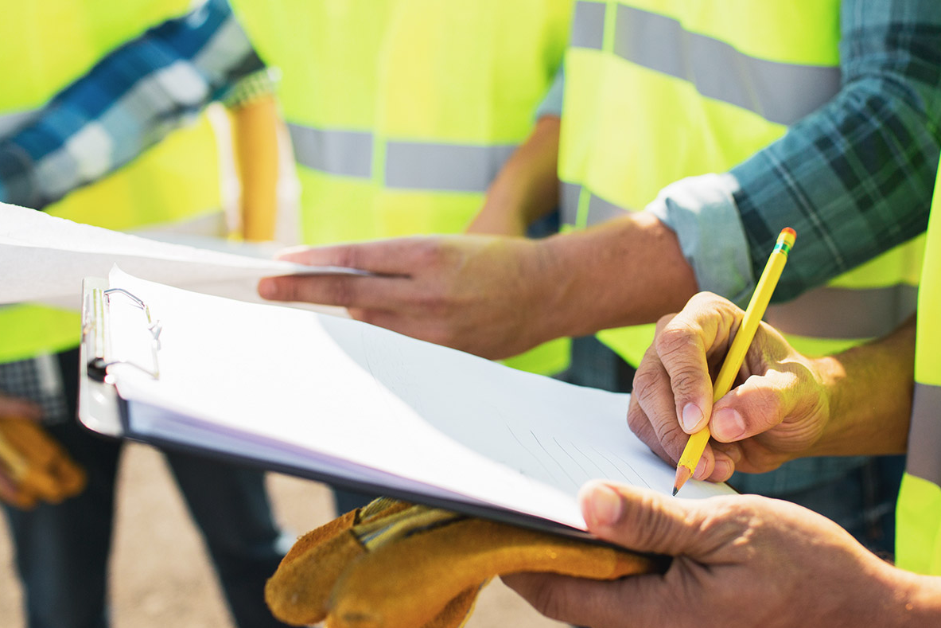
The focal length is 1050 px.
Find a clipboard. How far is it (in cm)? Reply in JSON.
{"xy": [309, 465], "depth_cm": 44.3}
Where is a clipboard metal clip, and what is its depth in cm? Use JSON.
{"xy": [102, 334], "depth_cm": 47.3}
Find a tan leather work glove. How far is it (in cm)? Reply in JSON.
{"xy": [416, 583], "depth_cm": 45.3}
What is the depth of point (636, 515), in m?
0.473
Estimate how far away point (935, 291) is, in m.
0.662
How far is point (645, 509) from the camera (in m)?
0.476
